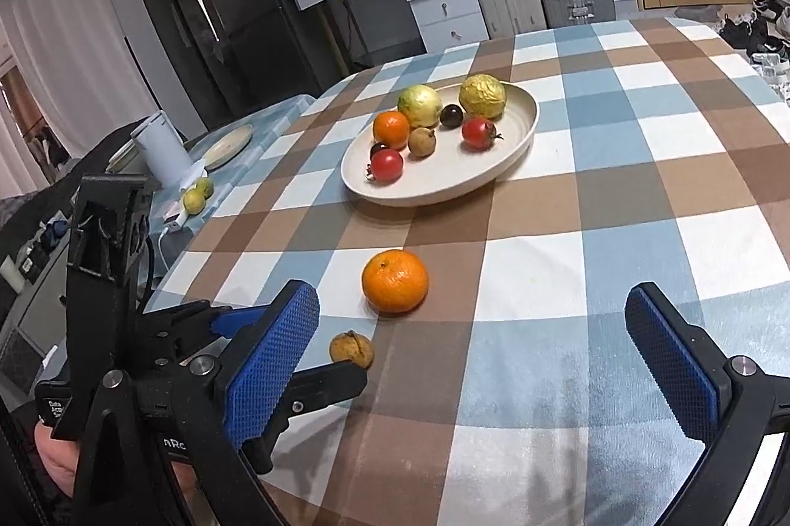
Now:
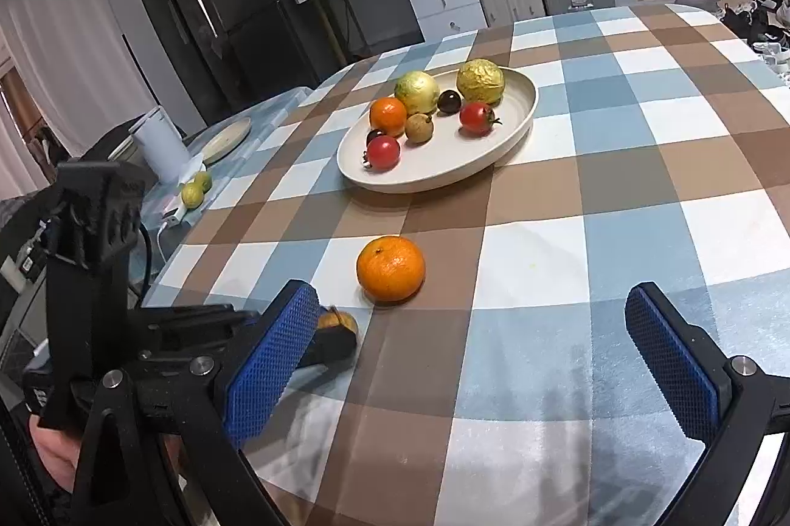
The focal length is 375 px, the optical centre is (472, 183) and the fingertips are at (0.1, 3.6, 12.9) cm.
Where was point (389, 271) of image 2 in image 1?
[394, 284]
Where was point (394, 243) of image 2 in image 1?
[399, 256]
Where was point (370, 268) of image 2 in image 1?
[375, 280]
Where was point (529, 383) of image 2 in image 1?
[529, 392]
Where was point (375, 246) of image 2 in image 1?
[380, 260]
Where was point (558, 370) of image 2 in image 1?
[556, 380]
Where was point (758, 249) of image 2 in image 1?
[751, 264]
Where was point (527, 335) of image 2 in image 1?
[528, 347]
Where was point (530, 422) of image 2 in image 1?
[528, 429]
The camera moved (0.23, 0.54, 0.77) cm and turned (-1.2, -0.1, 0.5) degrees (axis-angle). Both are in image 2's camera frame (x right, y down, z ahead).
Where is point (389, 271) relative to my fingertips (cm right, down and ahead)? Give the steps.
Same point in image 1: (394, 284)
Lens distortion: small
Without the rotation = (394, 284) rotated by (1.2, 0.1, -0.5) degrees = (396, 276)
Shift in x = 396 − 389 = 7 px, too small to triangulate
Estimated depth ≈ 20.7 cm
Right of the camera ≈ -4.8 cm
Down from the camera ≈ 5.1 cm
From the fingertips = (right, down, depth) − fingertips = (-4.8, 5.1, 20.7) − (0.1, 3.6, 12.9) = (-4.9, 1.5, 7.8) cm
Would the fingertips close on that exact spot? no
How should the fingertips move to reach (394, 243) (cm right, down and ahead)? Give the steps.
Same point in image 1: (399, 256)
Lens distortion: small
Without the rotation = (399, 256) rotated by (1.2, 0.1, -0.5) degrees = (401, 248)
Shift in x = 401 − 394 = 7 px, too small to triangulate
Estimated depth ≈ 21.9 cm
Right of the camera ≈ -4.7 cm
Down from the camera ≈ 3.6 cm
From the fingertips = (right, down, depth) − fingertips = (-4.7, 3.6, 21.9) − (0.1, 3.6, 12.9) = (-4.8, 0.0, 9.0) cm
Would the fingertips close on that exact spot? no
